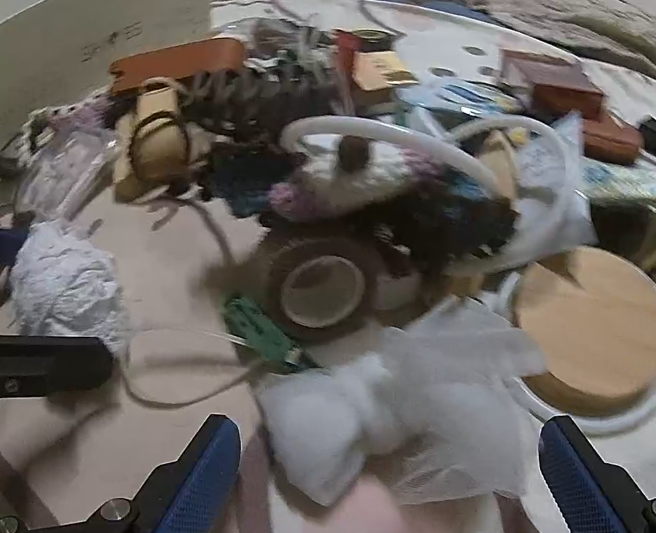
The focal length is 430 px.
Q1. depth check: the spot at (x=589, y=167) vs the spot at (x=427, y=140), which is farther
A1. the spot at (x=589, y=167)

Q2. What is the distance between the camera and the spot at (x=522, y=197) (cm)?
A2. 17.3 centimeters

Q3. Straight-line distance, the spot at (x=116, y=524) to the spot at (x=465, y=133) (cm)?
A3. 19.8 centimeters

Q4. Is the spot at (x=465, y=133) or the spot at (x=116, y=524) the nearer one?
A4. the spot at (x=116, y=524)

